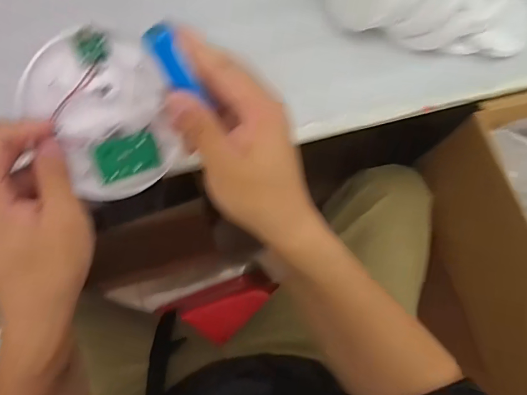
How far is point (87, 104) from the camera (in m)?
0.257
